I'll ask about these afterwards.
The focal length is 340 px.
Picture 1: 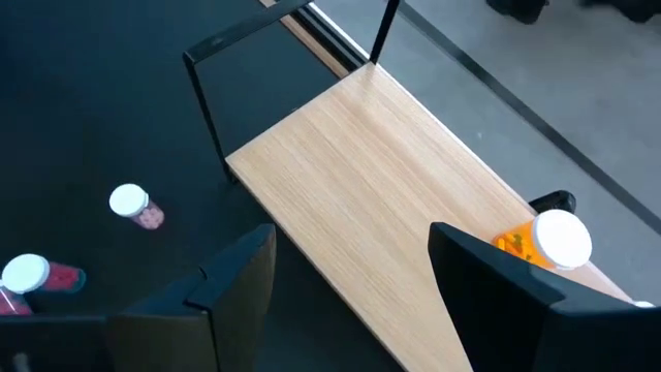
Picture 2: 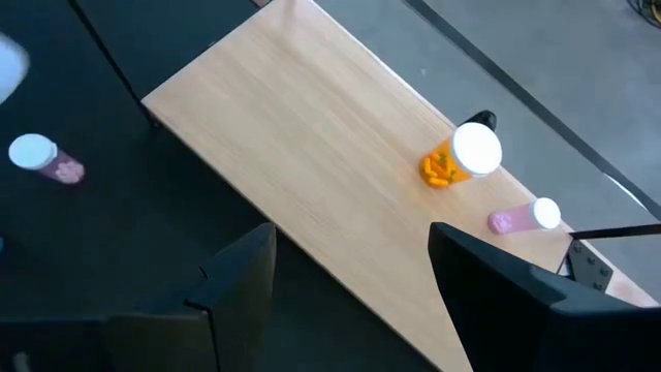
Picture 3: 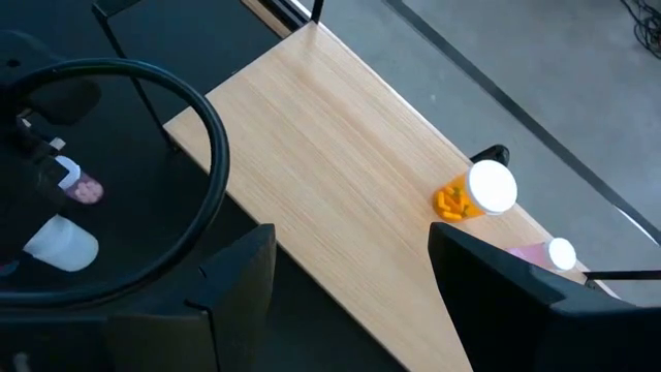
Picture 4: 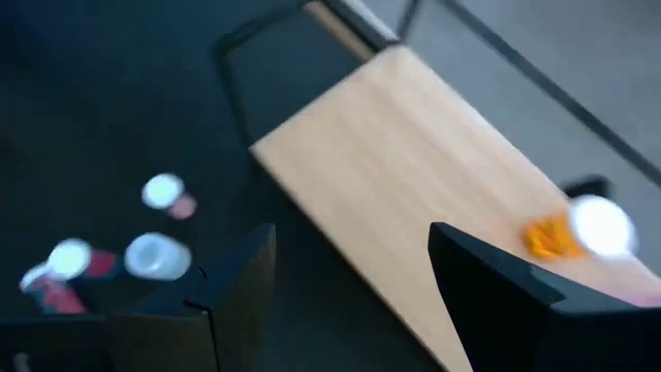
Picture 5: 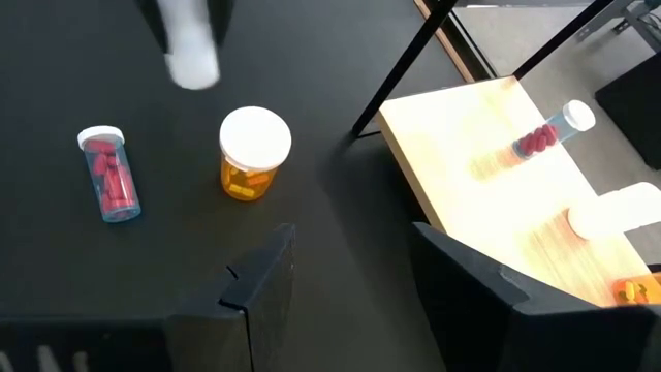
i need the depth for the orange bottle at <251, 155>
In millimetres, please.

Looks like 206 mm.

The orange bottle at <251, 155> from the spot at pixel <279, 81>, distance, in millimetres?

141 mm

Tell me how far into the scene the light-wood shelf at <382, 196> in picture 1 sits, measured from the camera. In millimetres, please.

Maybe 319 mm.

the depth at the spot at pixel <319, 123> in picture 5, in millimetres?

Roughly 316 mm from the viewpoint.

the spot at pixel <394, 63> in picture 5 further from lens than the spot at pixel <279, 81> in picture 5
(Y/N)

Y

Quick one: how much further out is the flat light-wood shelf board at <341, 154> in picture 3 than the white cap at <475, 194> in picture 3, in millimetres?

It's 57 mm deeper.

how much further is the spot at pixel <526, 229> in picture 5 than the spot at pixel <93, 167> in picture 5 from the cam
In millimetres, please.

Around 67 mm deeper.

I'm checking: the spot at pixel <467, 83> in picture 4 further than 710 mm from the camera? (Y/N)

Y

